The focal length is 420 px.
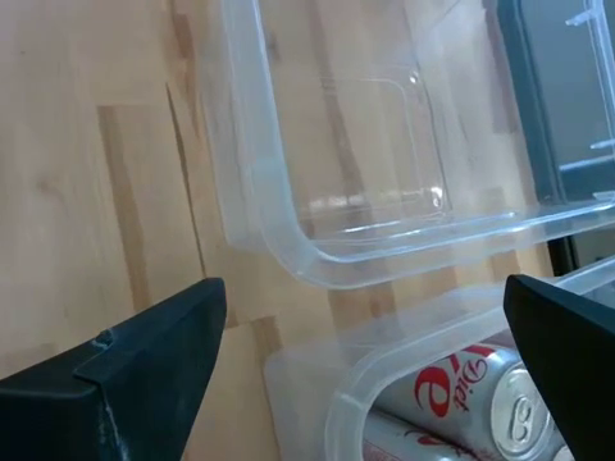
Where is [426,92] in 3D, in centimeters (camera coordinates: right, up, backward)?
(11.1, 12.9, -38.2)

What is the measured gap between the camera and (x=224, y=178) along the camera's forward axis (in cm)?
29.4

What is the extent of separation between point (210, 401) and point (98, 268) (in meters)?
0.109

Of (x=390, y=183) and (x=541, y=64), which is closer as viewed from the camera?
(x=390, y=183)

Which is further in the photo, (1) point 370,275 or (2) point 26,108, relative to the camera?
(2) point 26,108

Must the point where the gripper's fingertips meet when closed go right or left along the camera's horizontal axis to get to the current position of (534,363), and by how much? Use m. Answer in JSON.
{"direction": "right", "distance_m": 0.034}

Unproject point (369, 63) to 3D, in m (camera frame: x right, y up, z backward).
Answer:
(0.054, 0.145, -0.358)

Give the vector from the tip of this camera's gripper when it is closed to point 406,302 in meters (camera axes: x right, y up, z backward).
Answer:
(0.066, -0.043, -0.238)

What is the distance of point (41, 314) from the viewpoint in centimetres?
24.1

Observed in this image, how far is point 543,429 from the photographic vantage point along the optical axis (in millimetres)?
228

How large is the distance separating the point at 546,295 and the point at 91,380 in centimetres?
8.7

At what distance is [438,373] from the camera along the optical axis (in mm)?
243

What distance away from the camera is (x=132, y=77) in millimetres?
275

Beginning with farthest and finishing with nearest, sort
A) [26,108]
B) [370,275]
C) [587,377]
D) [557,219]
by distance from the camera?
[26,108]
[557,219]
[370,275]
[587,377]

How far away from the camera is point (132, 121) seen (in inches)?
10.71

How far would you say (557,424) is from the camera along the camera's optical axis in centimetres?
8.5

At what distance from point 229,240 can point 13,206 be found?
0.401 feet

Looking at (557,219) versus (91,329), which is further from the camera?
(91,329)

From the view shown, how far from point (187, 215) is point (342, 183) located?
0.123 meters

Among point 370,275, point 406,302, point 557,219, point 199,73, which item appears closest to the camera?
point 370,275

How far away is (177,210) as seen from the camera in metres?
0.278

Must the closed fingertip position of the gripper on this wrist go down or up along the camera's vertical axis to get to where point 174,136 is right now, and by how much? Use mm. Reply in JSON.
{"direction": "up", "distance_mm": 80}

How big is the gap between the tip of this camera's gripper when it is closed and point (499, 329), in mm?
109

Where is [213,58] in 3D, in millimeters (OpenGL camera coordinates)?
(-66, 122, -299)

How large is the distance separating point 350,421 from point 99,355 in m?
0.112

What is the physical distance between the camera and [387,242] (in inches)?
13.60

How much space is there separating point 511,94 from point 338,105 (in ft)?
0.731
